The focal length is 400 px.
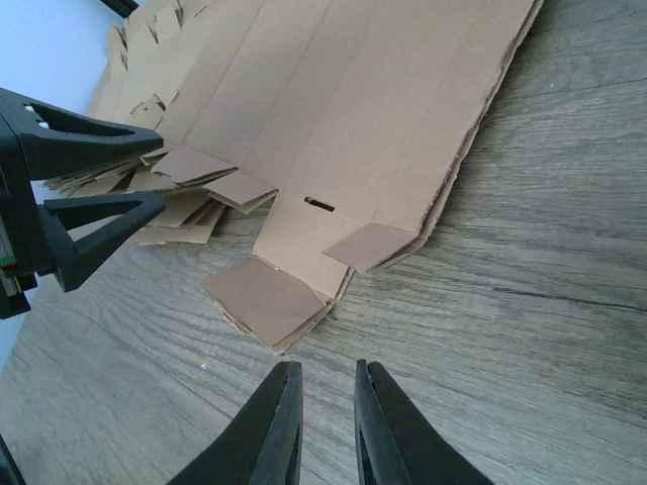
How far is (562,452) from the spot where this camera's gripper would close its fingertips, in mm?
127

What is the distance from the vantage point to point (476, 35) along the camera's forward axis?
255mm

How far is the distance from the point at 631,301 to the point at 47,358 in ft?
2.038

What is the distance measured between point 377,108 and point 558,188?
0.136 meters

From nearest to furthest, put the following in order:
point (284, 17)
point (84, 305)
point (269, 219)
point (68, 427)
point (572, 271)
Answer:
point (572, 271)
point (269, 219)
point (284, 17)
point (68, 427)
point (84, 305)

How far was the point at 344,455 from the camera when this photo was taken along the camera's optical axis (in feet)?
0.712

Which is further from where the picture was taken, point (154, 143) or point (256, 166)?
point (256, 166)

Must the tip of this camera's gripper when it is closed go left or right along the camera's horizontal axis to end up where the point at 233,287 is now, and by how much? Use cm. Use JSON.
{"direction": "left", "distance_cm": 6.2}

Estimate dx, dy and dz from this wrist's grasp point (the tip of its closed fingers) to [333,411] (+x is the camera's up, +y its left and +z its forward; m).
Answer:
(-0.065, -0.005, 0.136)

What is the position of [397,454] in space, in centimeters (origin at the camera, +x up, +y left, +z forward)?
(-3.0, -1.1, 5.5)

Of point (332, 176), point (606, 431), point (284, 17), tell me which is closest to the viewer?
point (606, 431)

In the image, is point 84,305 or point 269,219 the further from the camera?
point 84,305

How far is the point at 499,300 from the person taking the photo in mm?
194

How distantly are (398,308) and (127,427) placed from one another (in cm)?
28.3

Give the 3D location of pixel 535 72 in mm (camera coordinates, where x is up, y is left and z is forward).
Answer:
(97, -122, 223)

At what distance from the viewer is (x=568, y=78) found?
210 mm

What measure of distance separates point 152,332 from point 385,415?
0.365 meters

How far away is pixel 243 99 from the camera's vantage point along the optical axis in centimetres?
36.0

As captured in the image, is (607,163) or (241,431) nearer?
(241,431)

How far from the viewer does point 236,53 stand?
39.1 centimetres

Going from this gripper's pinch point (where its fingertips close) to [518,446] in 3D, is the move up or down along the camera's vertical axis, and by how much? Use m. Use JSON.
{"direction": "down", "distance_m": 0.054}

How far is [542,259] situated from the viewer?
0.188 meters

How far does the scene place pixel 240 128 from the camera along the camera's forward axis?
34.9 cm

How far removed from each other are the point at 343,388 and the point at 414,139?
0.526 feet

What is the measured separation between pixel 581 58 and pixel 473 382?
0.591 feet

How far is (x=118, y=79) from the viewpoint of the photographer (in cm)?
64.5

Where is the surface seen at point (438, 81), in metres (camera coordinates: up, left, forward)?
(0.107, -0.078, 0.261)
